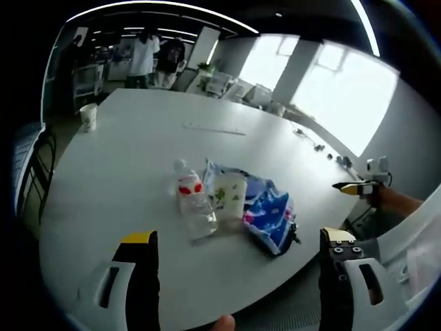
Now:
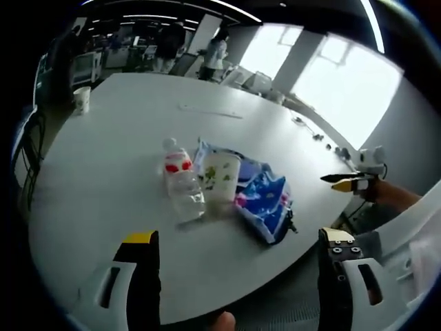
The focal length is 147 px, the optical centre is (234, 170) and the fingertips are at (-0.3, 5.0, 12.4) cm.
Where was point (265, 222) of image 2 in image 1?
[270, 236]
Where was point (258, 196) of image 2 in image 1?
[263, 213]
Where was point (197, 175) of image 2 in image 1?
[208, 196]
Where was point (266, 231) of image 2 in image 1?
[272, 244]
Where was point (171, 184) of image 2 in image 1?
[184, 205]
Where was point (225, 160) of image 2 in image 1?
[234, 182]
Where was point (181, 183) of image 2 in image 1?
[194, 203]
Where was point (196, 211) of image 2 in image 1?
[208, 228]
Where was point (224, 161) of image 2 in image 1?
[233, 183]
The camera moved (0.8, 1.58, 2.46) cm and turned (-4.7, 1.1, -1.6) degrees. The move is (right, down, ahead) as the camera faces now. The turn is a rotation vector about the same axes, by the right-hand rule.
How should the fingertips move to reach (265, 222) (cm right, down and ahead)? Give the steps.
Same point in image 1: (270, 236)
Lens distortion: small
Without the rotation = (270, 236) rotated by (4.7, -1.1, 1.6) degrees = (264, 223)
Disparity in x = 264 - 265 = -1 px, too small to triangulate
Depth by eye: about 23.2 cm
Right of the camera: about 5.1 cm
Down from the camera: about 8.8 cm
Offset = (right, down, depth) - fingertips = (5.1, 8.8, 23.2) - (-0.3, 5.0, 12.4) = (5.4, 3.8, 10.8) cm
Would the fingertips close on that exact spot? no
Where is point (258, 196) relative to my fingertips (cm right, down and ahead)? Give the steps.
Same point in image 1: (263, 213)
Lens distortion: small
Without the rotation = (263, 213) rotated by (4.7, -1.1, 1.6) degrees = (259, 201)
Disparity in y = 201 - 196 = 5 px, too small to triangulate
Depth by eye: about 28.0 cm
Right of the camera: about 4.6 cm
Down from the camera: about 5.2 cm
Offset = (right, down, depth) - fingertips = (4.6, 5.2, 28.0) - (-0.3, 5.0, 12.4) = (4.9, 0.2, 15.6) cm
Would the fingertips close on that exact spot? no
